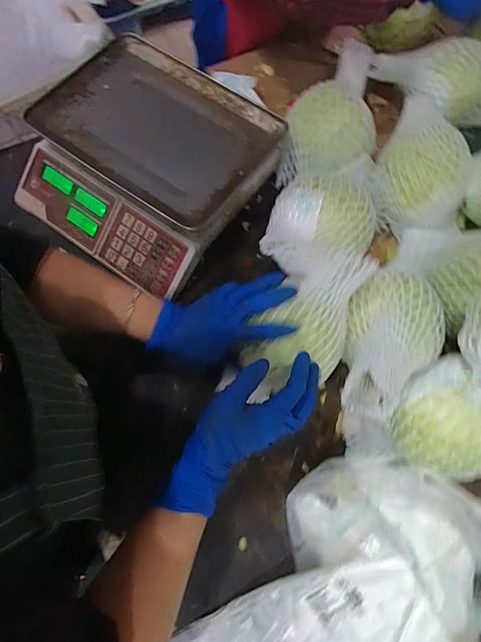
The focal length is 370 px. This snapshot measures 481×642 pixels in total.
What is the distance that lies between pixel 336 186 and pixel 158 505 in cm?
41.8

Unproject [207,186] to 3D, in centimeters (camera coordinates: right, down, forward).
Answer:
(-4.6, -19.0, 52.5)

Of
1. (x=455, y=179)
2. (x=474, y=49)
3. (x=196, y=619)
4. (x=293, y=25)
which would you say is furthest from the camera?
(x=293, y=25)

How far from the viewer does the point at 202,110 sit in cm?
56.2

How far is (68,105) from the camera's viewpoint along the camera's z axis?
55.1cm

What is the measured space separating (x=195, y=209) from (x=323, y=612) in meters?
0.515

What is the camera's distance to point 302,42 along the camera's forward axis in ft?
2.252

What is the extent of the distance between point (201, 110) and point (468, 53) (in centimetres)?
42.9

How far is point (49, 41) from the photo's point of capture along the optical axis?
0.637 metres

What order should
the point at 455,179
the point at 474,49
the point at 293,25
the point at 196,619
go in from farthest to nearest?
the point at 293,25, the point at 474,49, the point at 455,179, the point at 196,619

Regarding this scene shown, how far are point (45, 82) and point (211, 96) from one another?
0.275 metres

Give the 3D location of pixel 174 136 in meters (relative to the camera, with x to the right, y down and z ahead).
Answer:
(-0.099, -0.278, 0.557)

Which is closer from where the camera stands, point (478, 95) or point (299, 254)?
point (299, 254)

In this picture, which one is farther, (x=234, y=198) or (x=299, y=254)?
(x=234, y=198)

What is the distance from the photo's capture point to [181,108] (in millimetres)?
561

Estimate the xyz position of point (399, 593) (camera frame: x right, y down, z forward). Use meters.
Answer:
(0.172, 0.293, 0.398)

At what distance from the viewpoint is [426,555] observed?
1.469 feet

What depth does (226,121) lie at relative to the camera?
1.837ft

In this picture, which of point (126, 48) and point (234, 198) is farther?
point (126, 48)

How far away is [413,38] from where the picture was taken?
669mm

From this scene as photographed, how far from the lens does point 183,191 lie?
1.721ft

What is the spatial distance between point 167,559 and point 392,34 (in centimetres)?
86.4

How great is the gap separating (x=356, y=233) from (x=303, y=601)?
44.7 centimetres
